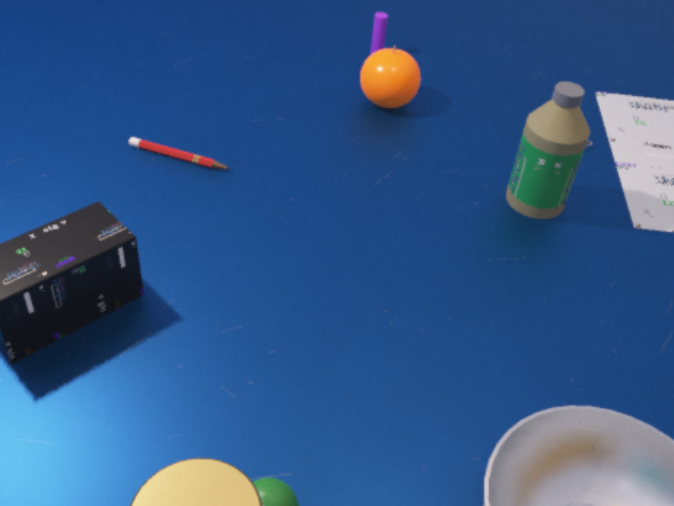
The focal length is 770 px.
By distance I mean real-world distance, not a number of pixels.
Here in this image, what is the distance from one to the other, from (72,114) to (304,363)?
473mm

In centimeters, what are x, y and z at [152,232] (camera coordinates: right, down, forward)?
(-19.1, -2.1, 80.2)

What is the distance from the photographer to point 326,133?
3.140 ft

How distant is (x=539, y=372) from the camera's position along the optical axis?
0.70 m

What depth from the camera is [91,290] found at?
2.244 feet

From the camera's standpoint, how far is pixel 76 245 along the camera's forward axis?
671 mm

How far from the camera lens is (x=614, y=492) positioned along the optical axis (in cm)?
60.8

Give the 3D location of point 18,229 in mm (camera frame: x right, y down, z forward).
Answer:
(-324, -24, 790)

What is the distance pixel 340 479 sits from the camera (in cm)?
60.9

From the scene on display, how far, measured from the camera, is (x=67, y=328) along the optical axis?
69.0cm

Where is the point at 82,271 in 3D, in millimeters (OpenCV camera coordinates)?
(-218, 16, 664)

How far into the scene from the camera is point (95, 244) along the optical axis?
2.210ft

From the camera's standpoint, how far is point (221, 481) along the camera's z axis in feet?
1.52
